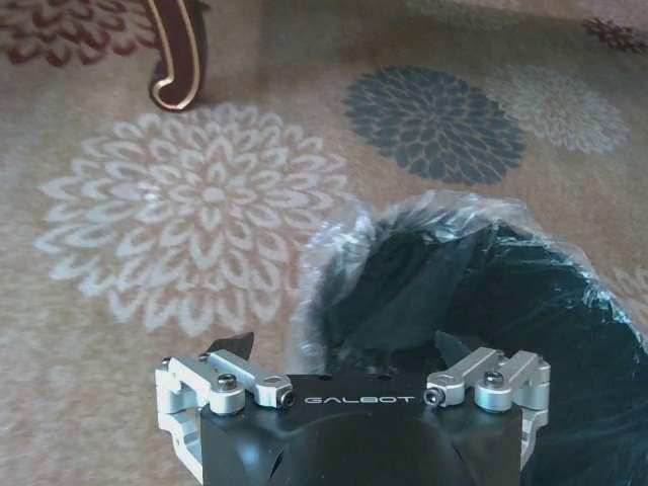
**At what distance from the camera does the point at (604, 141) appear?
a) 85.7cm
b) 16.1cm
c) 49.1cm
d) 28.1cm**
a

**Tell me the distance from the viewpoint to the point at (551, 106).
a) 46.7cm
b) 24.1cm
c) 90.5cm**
c

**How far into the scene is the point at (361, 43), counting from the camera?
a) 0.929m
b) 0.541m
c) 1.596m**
a

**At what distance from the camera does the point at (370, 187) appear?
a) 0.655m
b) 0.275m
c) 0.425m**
a

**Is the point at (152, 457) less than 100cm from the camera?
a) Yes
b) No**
a

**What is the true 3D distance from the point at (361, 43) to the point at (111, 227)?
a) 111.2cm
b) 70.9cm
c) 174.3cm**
b

